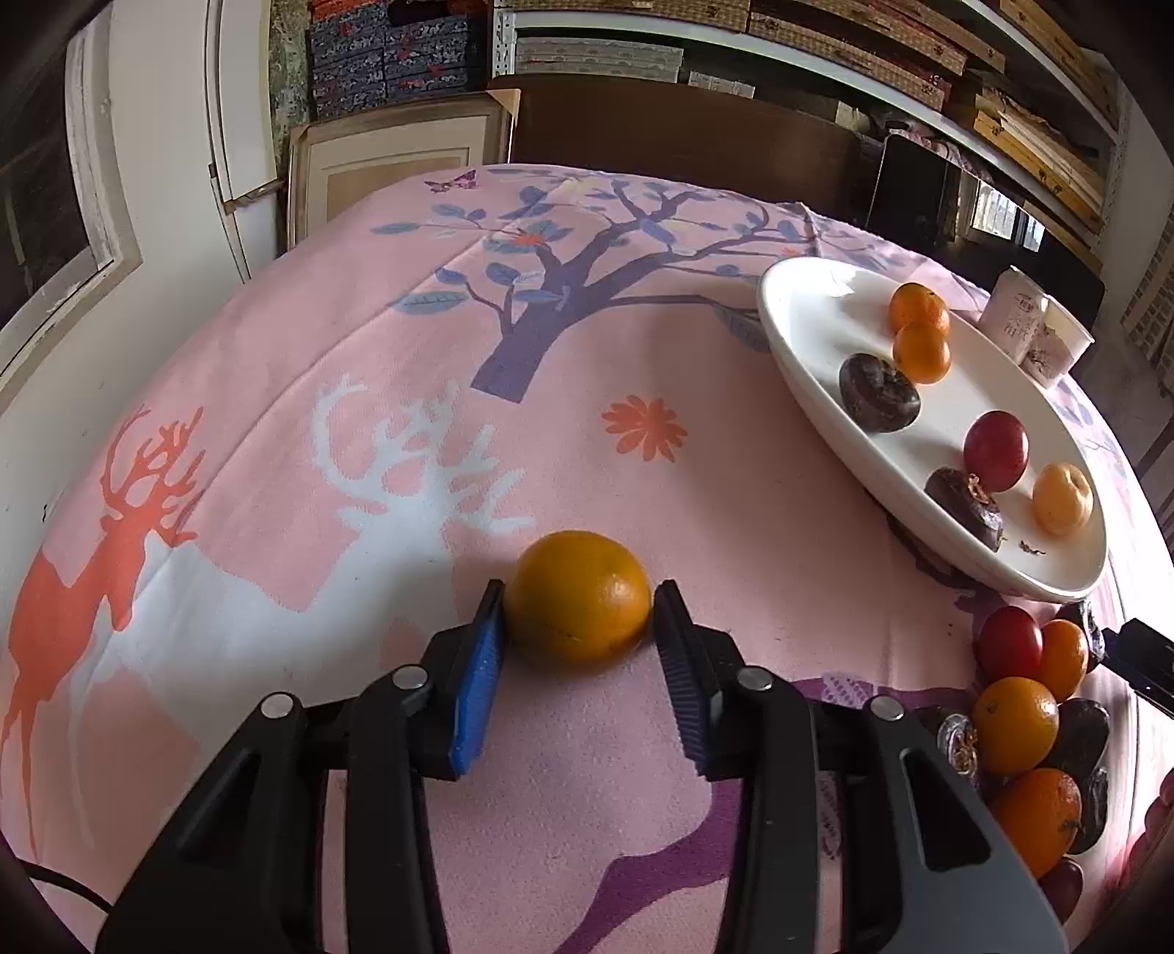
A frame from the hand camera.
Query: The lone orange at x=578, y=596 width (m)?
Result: approx. 0.035 meters
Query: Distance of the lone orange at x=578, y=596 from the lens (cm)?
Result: approx. 9.7 centimeters
